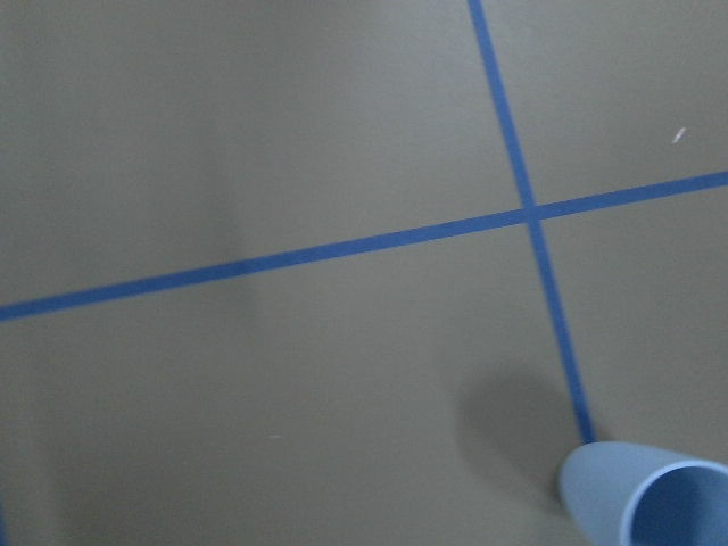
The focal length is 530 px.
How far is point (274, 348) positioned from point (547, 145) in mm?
223

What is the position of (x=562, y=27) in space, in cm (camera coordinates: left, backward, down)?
(-13.6, -36.3, -17.1)

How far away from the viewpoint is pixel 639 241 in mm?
350

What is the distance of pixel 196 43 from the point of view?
345 millimetres

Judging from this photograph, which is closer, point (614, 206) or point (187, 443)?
point (187, 443)

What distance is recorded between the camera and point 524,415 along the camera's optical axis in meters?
0.333

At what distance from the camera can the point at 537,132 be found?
13.94 inches

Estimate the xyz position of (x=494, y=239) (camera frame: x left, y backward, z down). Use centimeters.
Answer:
(-8.4, -34.4, -2.4)

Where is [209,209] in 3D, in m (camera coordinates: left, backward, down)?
(0.098, -0.334, -0.042)

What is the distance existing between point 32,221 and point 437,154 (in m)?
0.259

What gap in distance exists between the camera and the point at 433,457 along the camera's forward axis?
326mm

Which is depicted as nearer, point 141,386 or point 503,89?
point 141,386

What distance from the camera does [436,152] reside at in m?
0.348

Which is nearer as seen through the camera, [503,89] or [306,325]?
[306,325]

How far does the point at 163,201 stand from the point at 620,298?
300mm

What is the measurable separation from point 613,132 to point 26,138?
1.256ft

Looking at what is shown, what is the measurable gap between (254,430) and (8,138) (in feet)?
0.789

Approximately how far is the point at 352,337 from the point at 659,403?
202 mm

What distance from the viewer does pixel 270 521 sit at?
316mm

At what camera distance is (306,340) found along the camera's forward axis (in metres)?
0.329

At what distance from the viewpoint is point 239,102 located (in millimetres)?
343
